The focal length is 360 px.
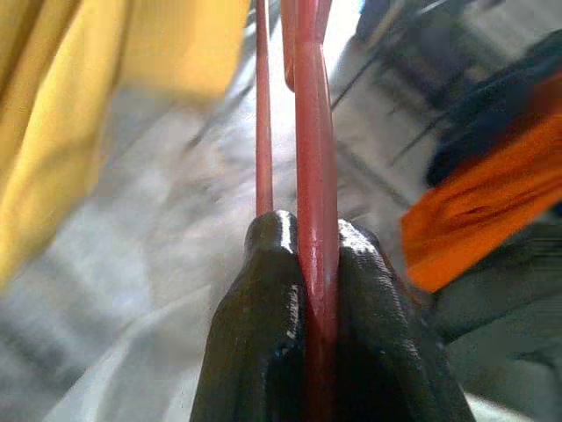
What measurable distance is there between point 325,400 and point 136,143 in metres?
0.99

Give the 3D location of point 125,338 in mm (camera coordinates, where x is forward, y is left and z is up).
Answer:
(732, 326, -266)

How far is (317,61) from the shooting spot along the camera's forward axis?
87 mm

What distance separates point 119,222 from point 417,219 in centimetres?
74.5

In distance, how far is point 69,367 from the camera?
0.66 m

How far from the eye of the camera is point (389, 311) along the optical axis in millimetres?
57

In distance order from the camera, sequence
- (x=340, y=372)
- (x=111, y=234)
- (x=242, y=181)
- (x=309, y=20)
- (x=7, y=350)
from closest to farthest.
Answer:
1. (x=340, y=372)
2. (x=309, y=20)
3. (x=7, y=350)
4. (x=111, y=234)
5. (x=242, y=181)

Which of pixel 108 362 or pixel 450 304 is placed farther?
pixel 450 304

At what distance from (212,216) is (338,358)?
0.93 metres

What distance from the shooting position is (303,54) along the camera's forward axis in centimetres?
8.9

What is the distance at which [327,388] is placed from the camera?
0.202 ft

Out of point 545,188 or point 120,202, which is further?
point 120,202

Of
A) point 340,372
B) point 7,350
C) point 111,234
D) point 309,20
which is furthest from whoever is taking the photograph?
point 111,234

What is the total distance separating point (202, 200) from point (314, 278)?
0.93m

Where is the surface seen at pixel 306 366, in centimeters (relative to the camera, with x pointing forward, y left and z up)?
(6.0, -0.4, -2.7)

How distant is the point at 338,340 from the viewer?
6.3 centimetres

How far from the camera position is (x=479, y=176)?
804 millimetres

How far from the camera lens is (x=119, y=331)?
733mm

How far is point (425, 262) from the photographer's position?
85.8 centimetres

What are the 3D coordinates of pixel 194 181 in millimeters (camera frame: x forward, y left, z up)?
(990, 245, 79)

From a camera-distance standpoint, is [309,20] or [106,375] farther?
[106,375]

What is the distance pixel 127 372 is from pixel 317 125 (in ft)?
2.55
